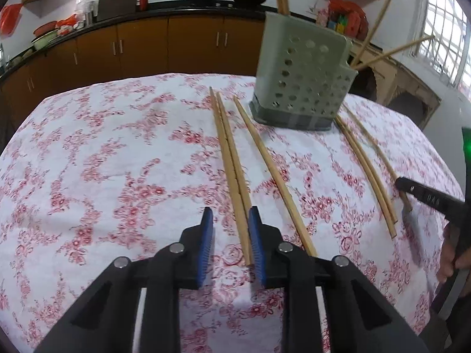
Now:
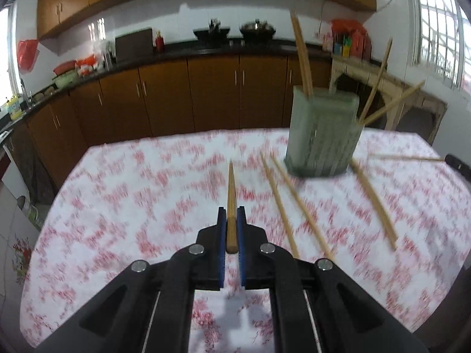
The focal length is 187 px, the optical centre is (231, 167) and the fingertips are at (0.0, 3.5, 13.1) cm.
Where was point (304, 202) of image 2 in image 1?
[271, 153]
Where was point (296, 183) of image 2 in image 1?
[261, 130]
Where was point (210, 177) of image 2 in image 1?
[149, 116]
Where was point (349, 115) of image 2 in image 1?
[338, 48]
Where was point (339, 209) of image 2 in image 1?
[320, 169]
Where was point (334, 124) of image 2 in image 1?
[319, 54]
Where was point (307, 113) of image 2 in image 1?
[280, 30]
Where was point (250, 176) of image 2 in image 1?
[200, 116]
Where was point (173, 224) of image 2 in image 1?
[90, 170]
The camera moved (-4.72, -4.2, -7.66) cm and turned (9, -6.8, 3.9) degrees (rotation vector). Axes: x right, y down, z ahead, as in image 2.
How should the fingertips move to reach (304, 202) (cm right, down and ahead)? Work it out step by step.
Match in image 1: (271, 153)
Lens distortion: too large to triangulate
Estimated depth ≈ 27.6 cm
Right of the camera ≈ 11.6 cm
Down from the camera ≈ 5.5 cm
Offset = (right, down, depth) - fingertips = (11.6, 5.5, 27.6) - (0.0, 3.5, 13.1) = (11.6, 2.0, 14.5) cm
Would the fingertips close on that exact spot? no
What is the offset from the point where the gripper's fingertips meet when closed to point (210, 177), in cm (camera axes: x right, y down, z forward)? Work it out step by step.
Match in image 1: (149, 116)
Lens distortion: too large to triangulate
Estimated depth ≈ 32.4 cm
Right of the camera = (x - centre x) * depth / focal length = (210 - 231) * 32.4 / 187 = -3.6 cm
Down from the camera = (y - centre y) * depth / focal length = (177 - 167) * 32.4 / 187 = 1.7 cm
Offset = (right, down, depth) - fingertips = (-3.6, 1.7, 32.4) - (0.0, 3.5, 13.1) = (-3.6, -1.8, 19.3) cm
Would the fingertips close on that exact spot? no
